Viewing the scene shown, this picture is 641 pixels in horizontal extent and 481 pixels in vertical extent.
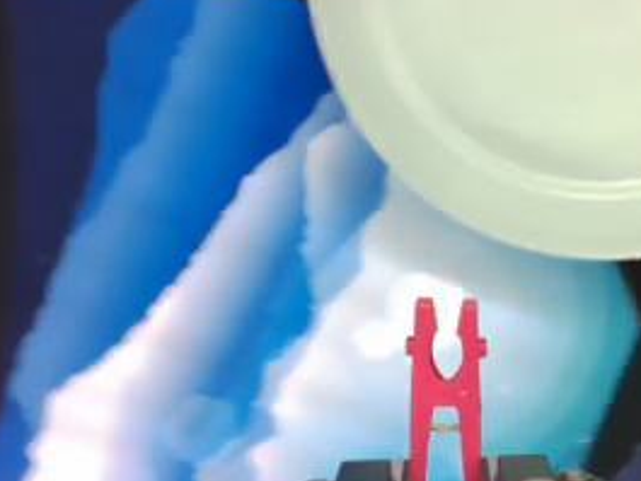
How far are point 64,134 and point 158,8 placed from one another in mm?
54

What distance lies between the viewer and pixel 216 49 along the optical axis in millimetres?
377

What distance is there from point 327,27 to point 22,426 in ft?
0.598

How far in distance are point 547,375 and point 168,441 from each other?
140 mm

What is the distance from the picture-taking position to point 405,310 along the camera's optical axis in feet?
1.293

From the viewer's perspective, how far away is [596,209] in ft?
1.192

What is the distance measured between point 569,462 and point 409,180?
0.132 metres

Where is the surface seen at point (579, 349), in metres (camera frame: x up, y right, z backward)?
(-0.040, 0.094, -0.394)

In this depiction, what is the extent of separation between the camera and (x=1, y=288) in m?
0.398

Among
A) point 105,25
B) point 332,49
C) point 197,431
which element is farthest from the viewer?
point 197,431

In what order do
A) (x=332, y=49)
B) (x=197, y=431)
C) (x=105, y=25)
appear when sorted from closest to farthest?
(x=332, y=49)
(x=105, y=25)
(x=197, y=431)

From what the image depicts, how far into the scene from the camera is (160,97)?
382mm

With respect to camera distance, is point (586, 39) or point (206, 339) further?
point (206, 339)

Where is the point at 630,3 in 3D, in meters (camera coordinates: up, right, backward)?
(0.081, 0.105, -0.362)

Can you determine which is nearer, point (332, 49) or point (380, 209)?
point (332, 49)

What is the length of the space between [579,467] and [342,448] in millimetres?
89

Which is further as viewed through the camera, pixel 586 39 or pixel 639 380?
pixel 639 380

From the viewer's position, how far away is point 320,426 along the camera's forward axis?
1.326ft

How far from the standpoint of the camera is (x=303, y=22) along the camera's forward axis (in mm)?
374

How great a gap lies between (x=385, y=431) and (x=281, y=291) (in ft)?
0.213

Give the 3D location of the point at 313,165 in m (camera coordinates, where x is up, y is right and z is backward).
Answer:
(0.026, -0.003, -0.384)

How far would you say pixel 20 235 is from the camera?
1.292ft

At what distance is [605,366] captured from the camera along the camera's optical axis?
395 millimetres
